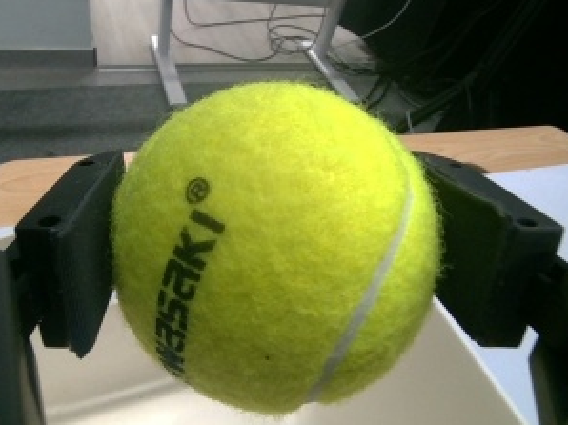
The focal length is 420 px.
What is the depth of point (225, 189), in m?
0.072
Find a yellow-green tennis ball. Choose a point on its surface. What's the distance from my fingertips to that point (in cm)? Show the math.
Where the fingertips would meet: at (255, 197), depth ~ 10.8 cm
Yellow-green tennis ball: at (275, 233), depth ~ 6.9 cm
Forward = object depth - fingertip depth = 6.9 - 10.8 = -3.9 cm
Right of the fingertips ~ 0.2 cm
Down from the fingertips ~ 0.8 cm
Straight-line distance = sqrt(forward**2 + right**2 + down**2) = sqrt((-3.9)**2 + 0.2**2 + 0.8**2) = 4.0 cm
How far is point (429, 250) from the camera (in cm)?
7.7
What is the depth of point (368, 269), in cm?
7.0
